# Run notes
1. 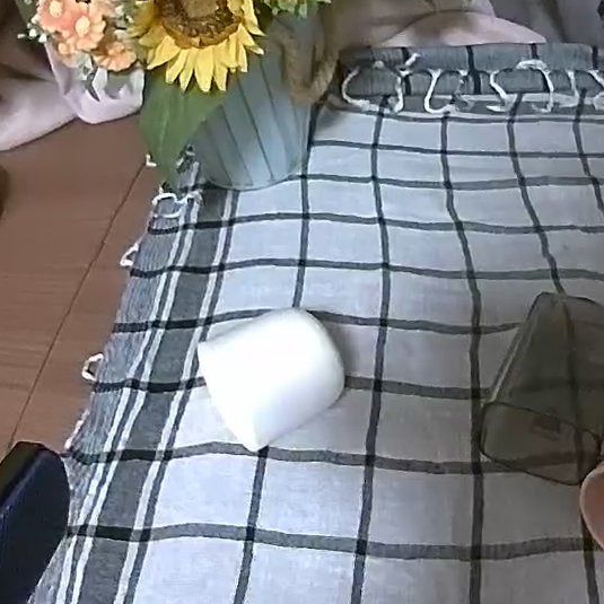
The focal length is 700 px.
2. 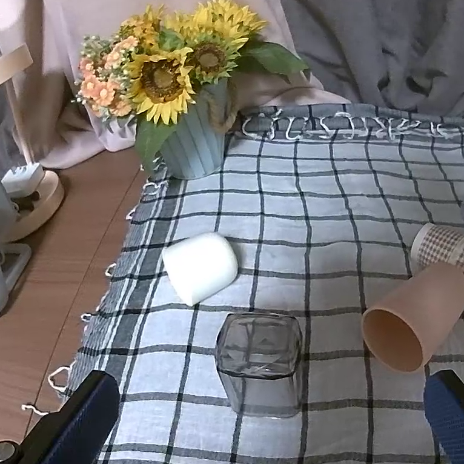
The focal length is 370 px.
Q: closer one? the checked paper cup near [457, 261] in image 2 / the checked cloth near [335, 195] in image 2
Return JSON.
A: {"answer": "checked paper cup"}
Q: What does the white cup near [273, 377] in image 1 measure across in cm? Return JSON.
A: {"answer_cm": 7.6}
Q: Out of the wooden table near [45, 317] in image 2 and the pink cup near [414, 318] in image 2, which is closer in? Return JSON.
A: {"answer": "pink cup"}
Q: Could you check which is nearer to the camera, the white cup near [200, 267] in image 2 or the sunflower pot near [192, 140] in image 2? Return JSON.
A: {"answer": "white cup"}
